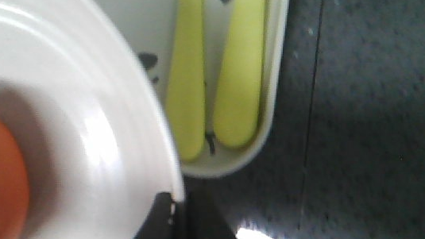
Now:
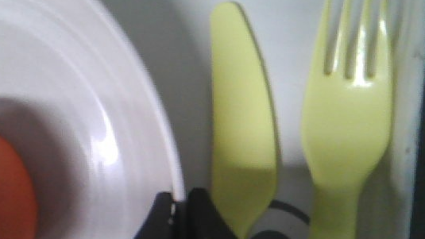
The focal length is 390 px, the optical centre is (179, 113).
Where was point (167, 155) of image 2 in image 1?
moved
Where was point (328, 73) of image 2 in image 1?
out of view
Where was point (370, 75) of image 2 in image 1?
out of view
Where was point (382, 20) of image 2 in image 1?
out of view
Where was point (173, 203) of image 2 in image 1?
on the gripper
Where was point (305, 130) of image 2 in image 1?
out of view
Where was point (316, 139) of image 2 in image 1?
out of view
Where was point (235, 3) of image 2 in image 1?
out of view
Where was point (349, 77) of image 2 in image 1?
out of view
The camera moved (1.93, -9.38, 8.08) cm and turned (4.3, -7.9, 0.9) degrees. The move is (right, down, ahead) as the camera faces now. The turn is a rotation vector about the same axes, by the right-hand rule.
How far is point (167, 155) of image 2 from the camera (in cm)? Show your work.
In image 1: it moved, so can't triangulate
Estimated depth: about 12.2 cm
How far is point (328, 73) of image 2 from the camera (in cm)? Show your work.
In image 1: out of view, so can't triangulate
Estimated depth: about 12.4 cm
